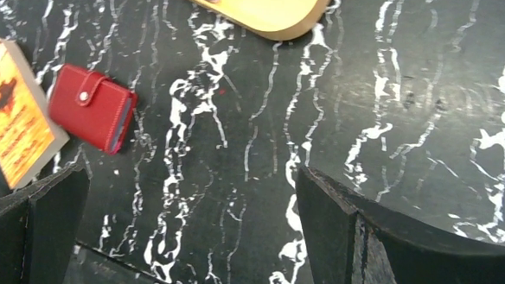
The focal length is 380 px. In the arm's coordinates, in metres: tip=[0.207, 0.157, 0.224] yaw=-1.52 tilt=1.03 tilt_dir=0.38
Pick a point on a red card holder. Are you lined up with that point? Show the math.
Red card holder: at (92, 104)
Going straight down, the gripper lands at: (309, 163)
Offset right in the image ≈ -0.234 m
Offset up in the image ≈ 0.067 m
Image right, in the arm's axes = (cos(yaw), sin(yaw)) = (cos(-1.52), sin(-1.52)) = (0.051, -0.999)
Image up, in the arm's axes = (-sin(yaw), cos(yaw)) = (0.999, 0.051)
Move = offset right × image right + offset up × image up = -0.234 × (0.051, -0.999) + 0.067 × (0.999, 0.051) = (0.055, 0.237) m
Target = tip + move = (0.207, 0.157) + (0.055, 0.237) = (0.262, 0.394) m
Distance to move = √(0.055² + 0.237²) = 0.243 m
Lined up (within 0.02 m)? 0.243 ≥ 0.02, so no
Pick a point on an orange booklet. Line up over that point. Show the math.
Orange booklet: at (3, 90)
Going straight down, the gripper lands at: (309, 163)
Offset right in the image ≈ -0.395 m
Offset up in the image ≈ 0.098 m
Image right, in the arm's axes = (cos(yaw), sin(yaw)) = (cos(-1.52), sin(-1.52)) = (0.051, -0.999)
Image up, in the arm's axes = (-sin(yaw), cos(yaw)) = (0.999, 0.051)
Move = offset right × image right + offset up × image up = -0.395 × (0.051, -0.999) + 0.098 × (0.999, 0.051) = (0.078, 0.400) m
Target = tip + move = (0.207, 0.157) + (0.078, 0.400) = (0.285, 0.557) m
Distance to move = √(0.078² + 0.400²) = 0.408 m
Lined up already (within 0.02 m)? 0.408 ≥ 0.02, so no
